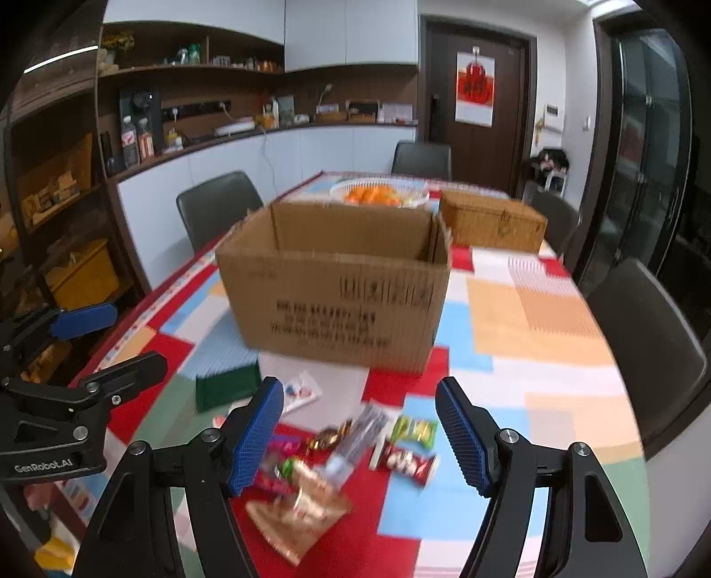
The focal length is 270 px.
1. What's the camera depth reading for the spot at pixel (202, 172) in inches? Round it.
about 40 inches
2. What's the camera depth reading for the spot at pixel (364, 494) in inches? Round it.
about 8 inches
3. What's the camera depth reading for the spot at pixel (175, 240) in inches? Round it.
about 38 inches
4. What's the camera depth reading for the spot at pixel (552, 413) in inches? Round it.
about 10 inches
5. What's the camera depth reading for the spot at pixel (527, 258) in inches? Round it.
about 21 inches
